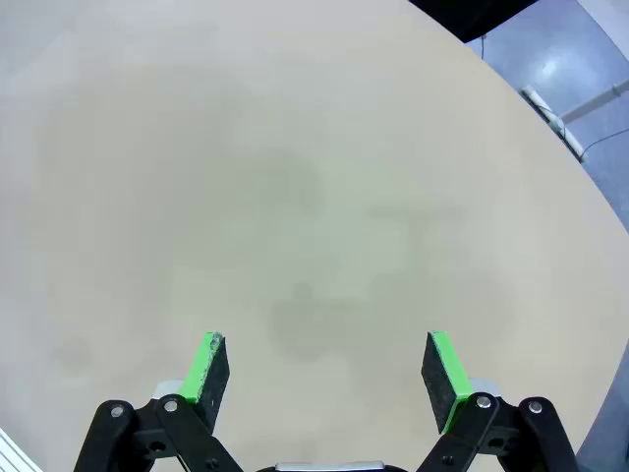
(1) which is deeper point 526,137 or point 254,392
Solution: Point 526,137
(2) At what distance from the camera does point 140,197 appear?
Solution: ~0.248 m
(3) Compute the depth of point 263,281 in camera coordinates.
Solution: ~0.257 m
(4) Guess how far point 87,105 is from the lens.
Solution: ~0.248 m
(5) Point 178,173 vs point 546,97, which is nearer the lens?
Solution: Point 178,173
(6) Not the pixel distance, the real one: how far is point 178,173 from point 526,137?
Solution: ~0.339 m
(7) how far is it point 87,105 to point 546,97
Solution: ~1.978 m
